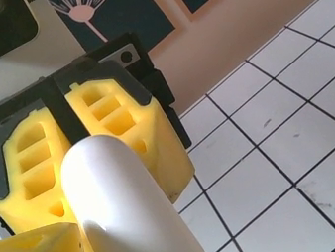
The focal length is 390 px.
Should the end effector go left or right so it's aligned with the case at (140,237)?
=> Left.
